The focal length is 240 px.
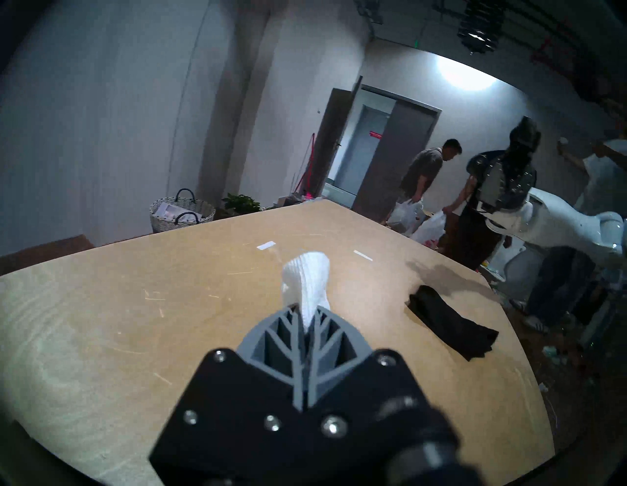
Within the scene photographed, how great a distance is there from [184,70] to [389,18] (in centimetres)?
424.2

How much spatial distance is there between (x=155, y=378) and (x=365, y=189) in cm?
458.1

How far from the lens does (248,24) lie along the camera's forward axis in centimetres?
165.2

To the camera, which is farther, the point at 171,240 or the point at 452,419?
the point at 171,240

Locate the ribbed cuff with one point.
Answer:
[306,281]

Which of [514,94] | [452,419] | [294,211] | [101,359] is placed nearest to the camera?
[101,359]

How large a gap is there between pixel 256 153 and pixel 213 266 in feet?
7.28

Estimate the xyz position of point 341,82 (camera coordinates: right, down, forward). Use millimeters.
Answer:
(515, -2543, 3594)

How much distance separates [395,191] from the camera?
13.813ft

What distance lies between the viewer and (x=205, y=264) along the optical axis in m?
0.29

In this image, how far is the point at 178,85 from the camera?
1293mm

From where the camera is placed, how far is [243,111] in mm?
2069

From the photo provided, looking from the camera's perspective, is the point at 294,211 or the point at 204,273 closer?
the point at 204,273

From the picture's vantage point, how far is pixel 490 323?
0.42m

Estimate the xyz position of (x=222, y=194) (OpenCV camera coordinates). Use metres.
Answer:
(-0.869, -0.472, 2.359)

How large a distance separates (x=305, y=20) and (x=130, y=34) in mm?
1712

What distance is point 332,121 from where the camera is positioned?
391.6cm

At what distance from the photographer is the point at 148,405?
134mm
